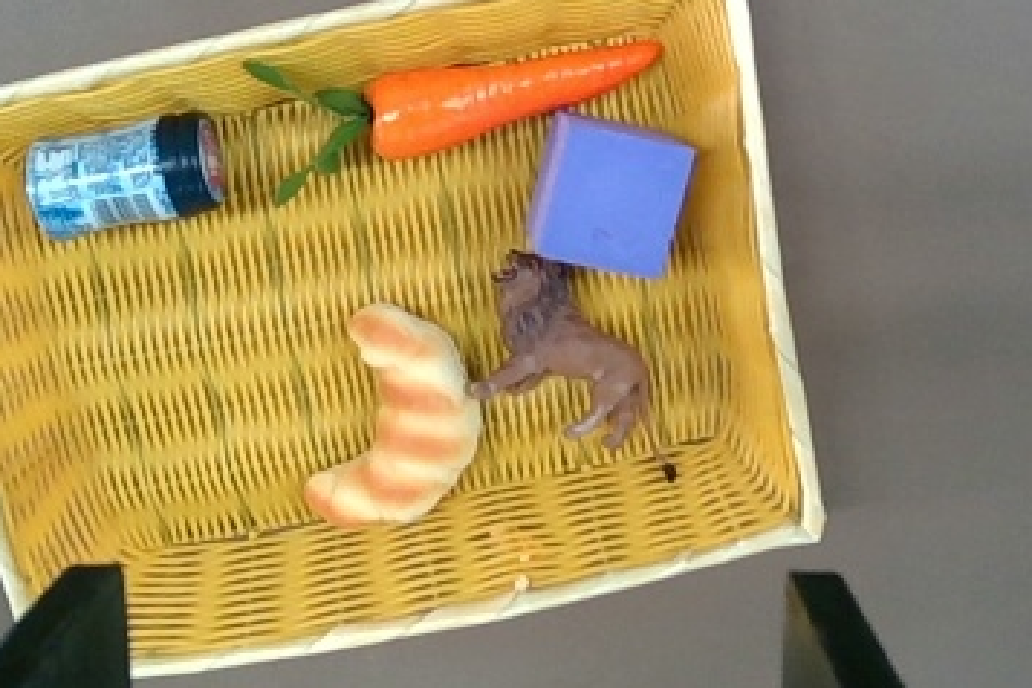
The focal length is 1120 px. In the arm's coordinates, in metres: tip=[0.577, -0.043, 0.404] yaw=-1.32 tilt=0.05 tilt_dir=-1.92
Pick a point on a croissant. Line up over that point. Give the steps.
Croissant: at (429, 423)
Where the gripper would land: (479, 194)
Gap right in the image ≈ -0.027 m
Gap up in the image ≈ -0.109 m
Image right, in the arm's axes = (cos(yaw), sin(yaw)) = (cos(-1.32), sin(-1.32)) = (0.248, -0.969)
Image up, in the arm's axes = (-sin(yaw), cos(yaw)) = (0.969, 0.248)
Move = gap right · image right + gap up · image up = -0.027 · (0.248, -0.969) + (-0.109) · (0.969, 0.248) = (-0.112, -0.001) m
Target = tip + move = (0.577, -0.043) + (-0.112, -0.001) = (0.465, -0.044) m
Distance to move = √((-0.112)² + (-0.001)²) = 0.112 m
Lined up before the move (within 0.02 m)? 0.112 ≥ 0.02, so no
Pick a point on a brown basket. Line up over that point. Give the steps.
Brown basket: at (151, 385)
Where the gripper would land: (479, 194)
Gap right in the image ≈ -0.169 m
Gap up in the image ≈ -0.095 m
Image right, in the arm's axes = (cos(yaw), sin(yaw)) = (cos(-1.32), sin(-1.32)) = (0.248, -0.969)
Image up, in the arm's axes = (-sin(yaw), cos(yaw)) = (0.969, 0.248)
Move = gap right · image right + gap up · image up = -0.169 · (0.248, -0.969) + (-0.095) · (0.969, 0.248) = (-0.134, 0.140) m
Target = tip + move = (0.577, -0.043) + (-0.134, 0.140) = (0.443, 0.097) m
Distance to move = √((-0.134)² + 0.140²) = 0.194 m
Lined up before the move (within 0.02 m)? 0.194 ≥ 0.02, so no
